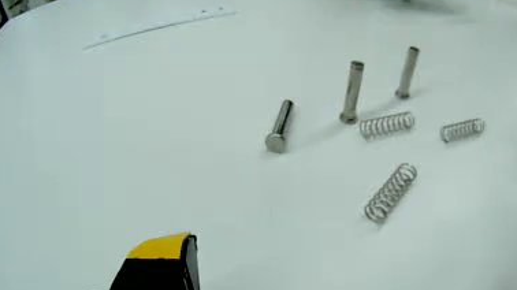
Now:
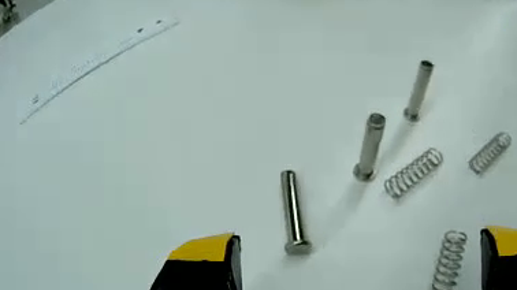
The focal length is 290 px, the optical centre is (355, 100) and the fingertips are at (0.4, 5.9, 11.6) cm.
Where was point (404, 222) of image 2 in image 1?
[367, 153]
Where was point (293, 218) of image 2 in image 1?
[281, 124]
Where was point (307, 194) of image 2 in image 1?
[296, 116]
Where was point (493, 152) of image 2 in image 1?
[465, 130]
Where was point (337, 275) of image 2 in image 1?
[301, 175]
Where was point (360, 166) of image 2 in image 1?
[345, 111]
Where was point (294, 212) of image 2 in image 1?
[281, 120]
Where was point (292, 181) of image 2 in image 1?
[288, 106]
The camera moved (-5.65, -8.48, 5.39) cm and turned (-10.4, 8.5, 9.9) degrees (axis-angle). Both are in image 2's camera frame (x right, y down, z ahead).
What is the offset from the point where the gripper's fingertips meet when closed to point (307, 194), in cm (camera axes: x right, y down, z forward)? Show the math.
Match in image 1: (296, 116)
Lens distortion: small
With the camera's turn undone = (296, 116) rotated by (10.4, -8.5, -9.9) degrees = (248, 77)
Disparity in y = 77 − 194 = -117 px
Pixels from centre = 77 − 100 = -23 px
Depth = (focal length × move down − pixels from centre × move ahead) / disparity = (290 × (-8.48) − (-23) × 5.39) / (-117) = (-2459.2 − (-123.97)) / (-117) = -2335.23 / (-117) = 20.0 cm
Right of the camera ≈ -3.5 cm
Down from the camera ≈ 6.8 cm
From the fingertips = (right, down, depth) − fingertips = (-3.5, 6.8, 20.0) − (0.4, 5.9, 11.6) = (-3.9, 0.9, 8.4) cm
If I closed now, would that point be between the fingertips? no
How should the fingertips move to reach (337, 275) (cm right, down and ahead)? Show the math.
Match in image 1: (301, 175)
Lens distortion: too large to triangulate
Depth by eye ≈ 15.8 cm
Right of the camera ≈ -1.2 cm
Down from the camera ≈ 11.0 cm
From the fingertips = (right, down, depth) − fingertips = (-1.2, 11.0, 15.8) − (0.4, 5.9, 11.6) = (-1.6, 5.1, 4.2) cm
If I closed now, would that point be between the fingertips? no
